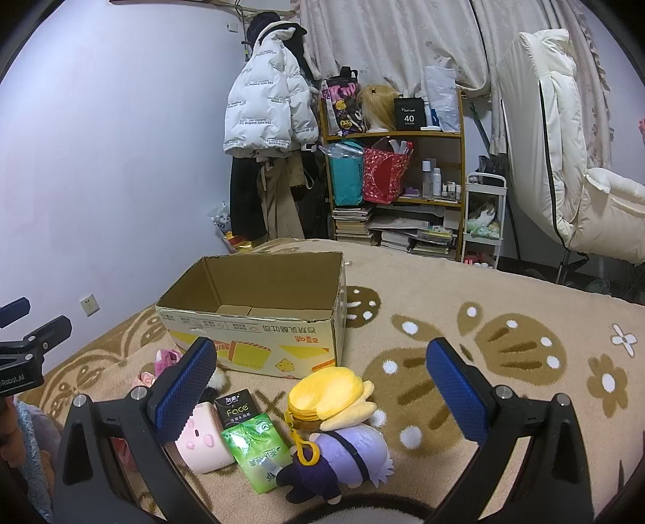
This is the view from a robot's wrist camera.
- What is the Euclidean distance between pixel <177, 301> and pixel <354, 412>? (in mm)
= 289
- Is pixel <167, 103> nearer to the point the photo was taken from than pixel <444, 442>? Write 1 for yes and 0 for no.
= 0
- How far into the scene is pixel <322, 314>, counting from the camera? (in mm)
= 398
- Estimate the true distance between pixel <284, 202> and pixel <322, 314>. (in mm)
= 997
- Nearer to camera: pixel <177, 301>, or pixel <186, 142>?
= pixel <177, 301>
